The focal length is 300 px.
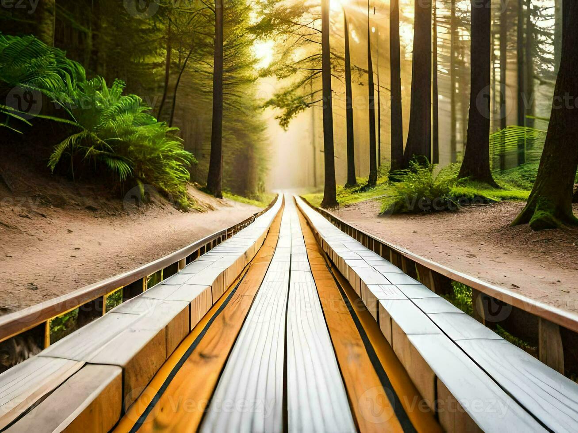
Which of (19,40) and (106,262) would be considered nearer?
(106,262)

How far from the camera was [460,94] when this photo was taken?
2677 cm

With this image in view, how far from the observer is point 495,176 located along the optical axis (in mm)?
13273

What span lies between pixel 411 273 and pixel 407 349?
1.56 meters

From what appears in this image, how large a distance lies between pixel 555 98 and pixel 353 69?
542 inches

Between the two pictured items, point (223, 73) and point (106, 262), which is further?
point (223, 73)

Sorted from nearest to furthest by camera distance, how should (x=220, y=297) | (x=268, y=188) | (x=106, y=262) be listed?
(x=220, y=297) < (x=106, y=262) < (x=268, y=188)

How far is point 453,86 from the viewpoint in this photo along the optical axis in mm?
21844

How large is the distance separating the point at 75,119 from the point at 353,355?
684cm

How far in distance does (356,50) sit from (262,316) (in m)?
20.6

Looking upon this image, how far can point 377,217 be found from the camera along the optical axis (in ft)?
26.8

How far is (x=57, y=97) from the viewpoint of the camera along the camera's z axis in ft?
18.1

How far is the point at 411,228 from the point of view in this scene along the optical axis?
6.10 m

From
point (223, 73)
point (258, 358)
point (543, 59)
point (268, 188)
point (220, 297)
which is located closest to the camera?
point (258, 358)

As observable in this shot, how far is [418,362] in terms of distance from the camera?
1.20m

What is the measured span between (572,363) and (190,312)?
72.1 inches

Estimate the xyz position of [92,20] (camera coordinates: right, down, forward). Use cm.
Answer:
(-646, -642, 987)

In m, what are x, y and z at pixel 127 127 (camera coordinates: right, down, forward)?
(-3.43, -1.88, 6.36)

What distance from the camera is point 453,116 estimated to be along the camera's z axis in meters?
23.3

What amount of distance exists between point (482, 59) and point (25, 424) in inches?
419

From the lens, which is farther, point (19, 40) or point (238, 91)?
point (238, 91)

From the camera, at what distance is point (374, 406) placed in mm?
1146

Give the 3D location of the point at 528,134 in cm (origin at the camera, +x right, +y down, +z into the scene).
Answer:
(467, -159, 584)
